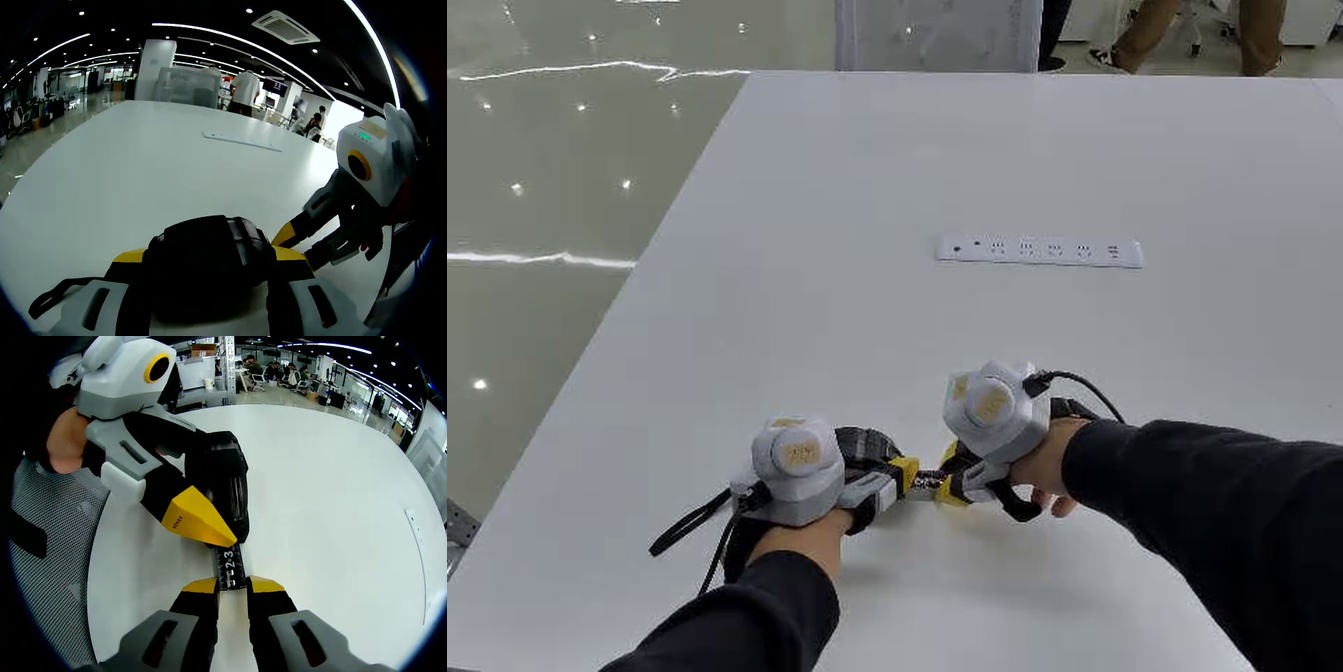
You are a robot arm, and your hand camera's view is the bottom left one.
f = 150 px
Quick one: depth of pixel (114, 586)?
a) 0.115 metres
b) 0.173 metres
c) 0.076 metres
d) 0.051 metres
a

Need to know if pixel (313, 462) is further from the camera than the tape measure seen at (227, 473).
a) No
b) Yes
b

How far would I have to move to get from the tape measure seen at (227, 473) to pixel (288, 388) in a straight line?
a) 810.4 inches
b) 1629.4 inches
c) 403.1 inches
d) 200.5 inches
d

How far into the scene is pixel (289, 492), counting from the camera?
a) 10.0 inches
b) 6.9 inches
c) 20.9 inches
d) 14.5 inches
b

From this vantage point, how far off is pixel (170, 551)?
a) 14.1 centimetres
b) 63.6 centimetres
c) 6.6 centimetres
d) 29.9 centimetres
a

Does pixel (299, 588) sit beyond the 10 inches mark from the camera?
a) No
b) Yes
a

